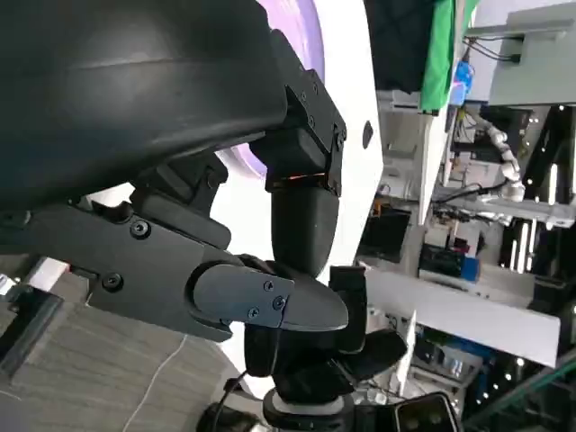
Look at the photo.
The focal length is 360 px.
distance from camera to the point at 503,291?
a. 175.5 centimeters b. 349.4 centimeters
b
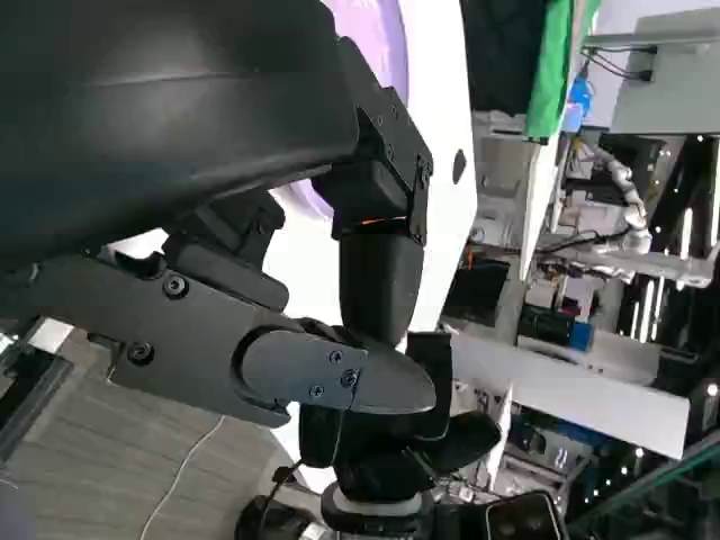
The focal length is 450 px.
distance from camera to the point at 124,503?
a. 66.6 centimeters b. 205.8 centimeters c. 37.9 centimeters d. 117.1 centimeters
d
